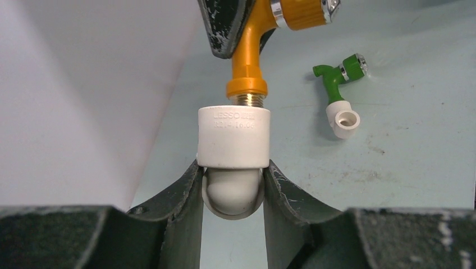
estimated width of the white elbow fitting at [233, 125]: 0.034 m.
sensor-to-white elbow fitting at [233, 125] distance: 0.110 m.
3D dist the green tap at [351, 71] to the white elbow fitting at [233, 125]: 0.339 m.
